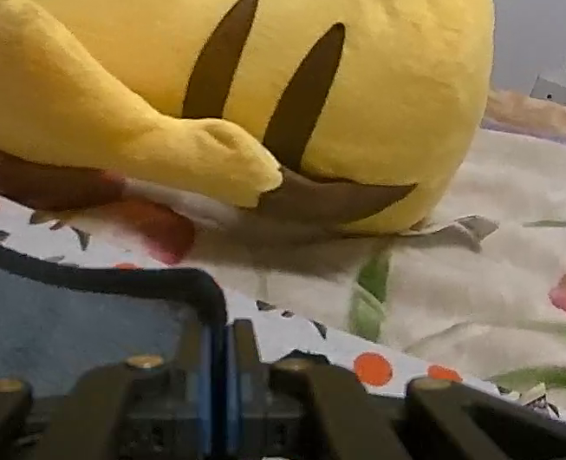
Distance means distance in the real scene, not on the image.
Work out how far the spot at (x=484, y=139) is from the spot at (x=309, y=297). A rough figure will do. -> 0.30 m.
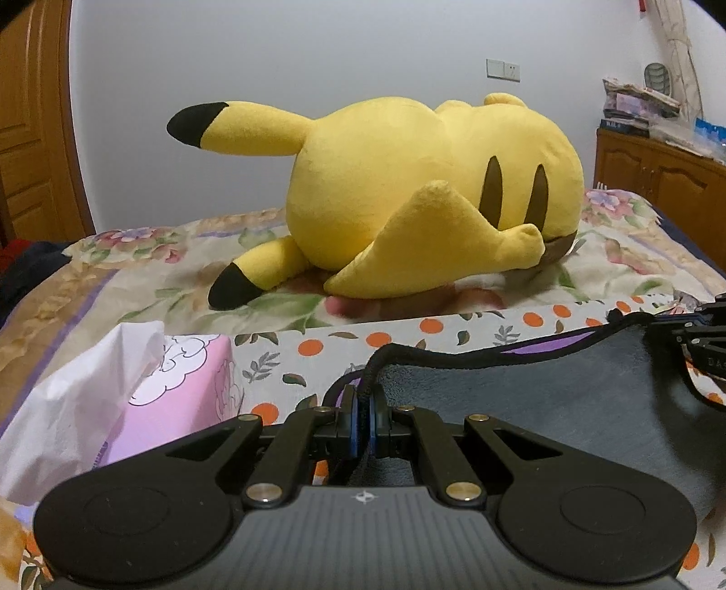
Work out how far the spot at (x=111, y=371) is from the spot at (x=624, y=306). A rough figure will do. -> 0.46 m.
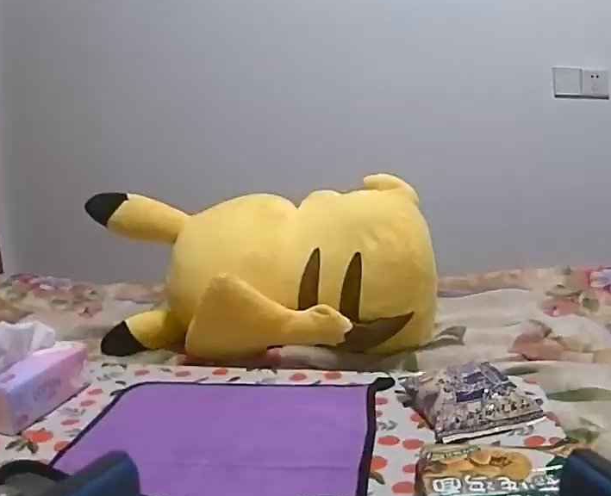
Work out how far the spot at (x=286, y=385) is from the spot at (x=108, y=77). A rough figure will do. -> 1.61 m.
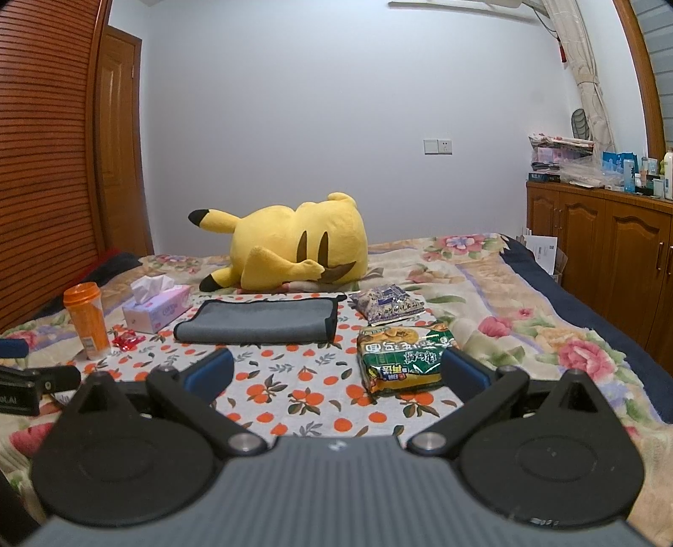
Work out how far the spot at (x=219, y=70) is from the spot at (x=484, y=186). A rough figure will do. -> 1.87 m.
